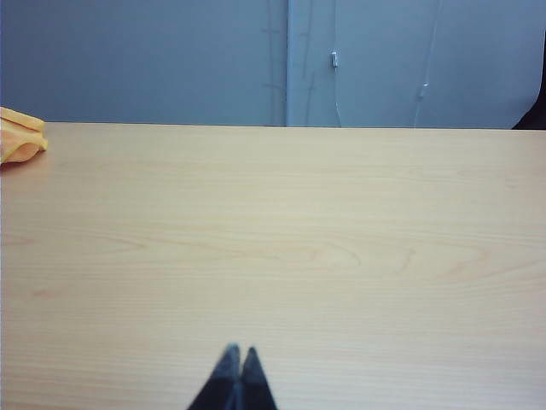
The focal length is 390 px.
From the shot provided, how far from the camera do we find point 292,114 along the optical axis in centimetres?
210.0

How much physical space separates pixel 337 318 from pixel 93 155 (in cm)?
48.0

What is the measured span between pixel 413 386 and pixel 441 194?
29.6 cm

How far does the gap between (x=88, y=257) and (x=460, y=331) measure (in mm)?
340

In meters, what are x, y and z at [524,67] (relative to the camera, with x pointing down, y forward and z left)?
(-0.670, 1.885, -1.184)

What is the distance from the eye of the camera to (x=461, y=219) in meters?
0.441

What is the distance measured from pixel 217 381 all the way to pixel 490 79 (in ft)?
7.345

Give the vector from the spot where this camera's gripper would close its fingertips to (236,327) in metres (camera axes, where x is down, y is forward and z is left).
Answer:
(0.057, 0.207, 0.025)

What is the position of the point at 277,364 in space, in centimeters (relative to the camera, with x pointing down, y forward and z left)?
(11.1, 27.2, 0.2)

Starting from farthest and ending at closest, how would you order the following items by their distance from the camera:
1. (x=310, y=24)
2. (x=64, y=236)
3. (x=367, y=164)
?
(x=310, y=24) → (x=367, y=164) → (x=64, y=236)

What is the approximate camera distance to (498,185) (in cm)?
51.6

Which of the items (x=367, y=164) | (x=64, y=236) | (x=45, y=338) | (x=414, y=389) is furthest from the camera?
(x=367, y=164)

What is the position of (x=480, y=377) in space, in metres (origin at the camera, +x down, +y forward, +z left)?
(0.116, 0.263, -0.136)

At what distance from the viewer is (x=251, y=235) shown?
413 mm

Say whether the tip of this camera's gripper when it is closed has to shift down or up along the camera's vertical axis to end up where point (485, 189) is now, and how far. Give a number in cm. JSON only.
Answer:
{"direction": "up", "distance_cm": 6.0}

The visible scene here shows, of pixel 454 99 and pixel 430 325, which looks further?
pixel 454 99

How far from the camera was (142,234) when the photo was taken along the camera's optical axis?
1.366 feet

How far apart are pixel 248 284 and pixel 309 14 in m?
1.837

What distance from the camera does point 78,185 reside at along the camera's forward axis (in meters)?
0.518

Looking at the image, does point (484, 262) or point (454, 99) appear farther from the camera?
point (454, 99)

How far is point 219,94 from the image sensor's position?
1978 millimetres

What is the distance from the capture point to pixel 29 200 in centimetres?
48.3

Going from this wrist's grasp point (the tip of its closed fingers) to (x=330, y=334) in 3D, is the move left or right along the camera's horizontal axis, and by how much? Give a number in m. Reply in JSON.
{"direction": "right", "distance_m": 0.048}

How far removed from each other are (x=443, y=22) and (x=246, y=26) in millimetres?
939

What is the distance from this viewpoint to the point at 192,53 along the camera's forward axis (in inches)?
73.34

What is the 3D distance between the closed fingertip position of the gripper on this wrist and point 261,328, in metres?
0.214
